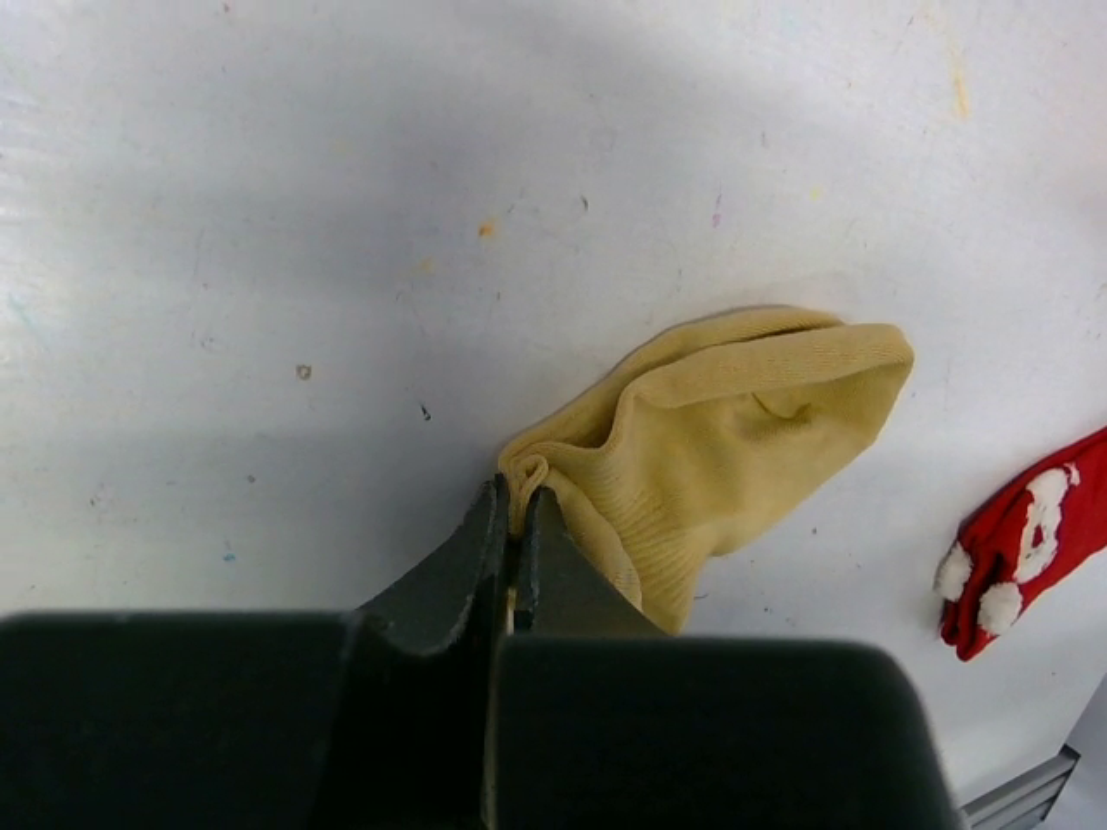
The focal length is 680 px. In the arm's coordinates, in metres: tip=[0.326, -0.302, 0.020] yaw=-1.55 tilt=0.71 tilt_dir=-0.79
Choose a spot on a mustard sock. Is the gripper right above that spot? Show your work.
Mustard sock: at (727, 441)
Going straight down, the gripper lands at: (504, 482)
Offset right in the image: about 0.048 m
Offset up in the image: about 0.008 m
Image right, in the arm's axes = (cos(yaw), sin(yaw)) = (cos(-1.55), sin(-1.55)) = (0.021, -1.000)
Image up, in the arm's axes = (-sin(yaw), cos(yaw)) = (1.000, 0.021)
Move = offset right * image right + offset up * image up = 0.048 * (0.021, -1.000) + 0.008 * (1.000, 0.021) = (0.009, -0.048) m
Goal = tip + move = (0.326, -0.302) + (0.009, -0.048) = (0.335, -0.350) m
Distance to move = sqrt(0.009^2 + (-0.048)^2) = 0.049 m
Lined up (within 0.02 m)? 0.049 >= 0.02, so no
